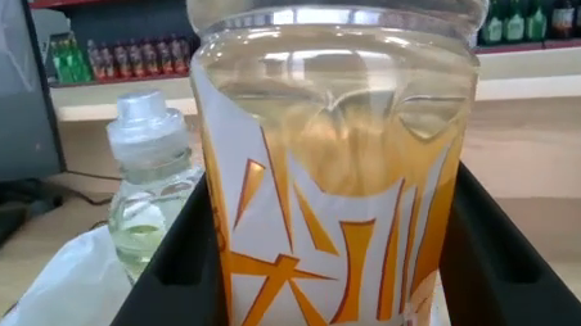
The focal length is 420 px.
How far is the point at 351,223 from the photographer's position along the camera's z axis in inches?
3.07

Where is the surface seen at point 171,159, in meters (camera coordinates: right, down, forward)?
(-0.060, -0.001, 0.213)

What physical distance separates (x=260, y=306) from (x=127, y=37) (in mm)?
2297

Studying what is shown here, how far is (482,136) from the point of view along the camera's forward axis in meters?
0.503

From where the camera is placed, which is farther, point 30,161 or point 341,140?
point 30,161

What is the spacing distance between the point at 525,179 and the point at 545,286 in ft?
1.644

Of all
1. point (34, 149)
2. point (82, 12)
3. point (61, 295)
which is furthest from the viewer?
point (82, 12)

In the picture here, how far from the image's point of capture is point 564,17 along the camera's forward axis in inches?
61.49

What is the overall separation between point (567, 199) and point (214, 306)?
0.552 m

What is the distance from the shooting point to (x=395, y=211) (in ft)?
0.257

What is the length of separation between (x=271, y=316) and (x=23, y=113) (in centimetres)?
53.2

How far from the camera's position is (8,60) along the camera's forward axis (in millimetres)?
497

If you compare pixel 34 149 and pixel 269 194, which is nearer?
pixel 269 194

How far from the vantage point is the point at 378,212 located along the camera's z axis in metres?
0.078

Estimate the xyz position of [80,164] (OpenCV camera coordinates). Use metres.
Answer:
(-0.338, 0.004, 0.682)

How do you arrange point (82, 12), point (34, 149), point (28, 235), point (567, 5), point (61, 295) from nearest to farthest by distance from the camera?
point (61, 295) → point (34, 149) → point (28, 235) → point (567, 5) → point (82, 12)

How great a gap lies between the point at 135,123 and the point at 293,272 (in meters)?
0.150

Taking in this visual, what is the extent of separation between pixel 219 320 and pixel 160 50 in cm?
203.8

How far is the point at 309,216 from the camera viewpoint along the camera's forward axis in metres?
0.078

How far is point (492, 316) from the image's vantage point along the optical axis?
0.233 feet

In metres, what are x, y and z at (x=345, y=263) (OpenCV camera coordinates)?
(0.010, 0.020, 0.080)

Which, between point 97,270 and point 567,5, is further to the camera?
point 567,5

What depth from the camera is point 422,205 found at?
80 mm
